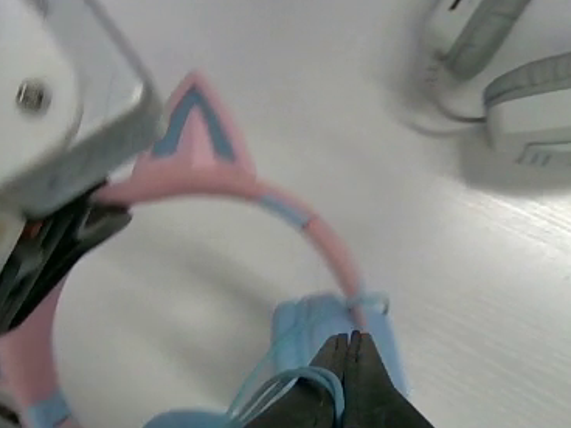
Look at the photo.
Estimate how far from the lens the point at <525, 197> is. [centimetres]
40.3 centimetres.
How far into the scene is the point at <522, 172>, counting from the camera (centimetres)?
40.6 centimetres.
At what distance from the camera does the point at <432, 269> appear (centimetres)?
40.5 centimetres.
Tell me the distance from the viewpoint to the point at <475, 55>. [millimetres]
354 millimetres.
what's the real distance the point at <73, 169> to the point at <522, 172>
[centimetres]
33.4 centimetres.
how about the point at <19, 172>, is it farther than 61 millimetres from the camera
Yes.
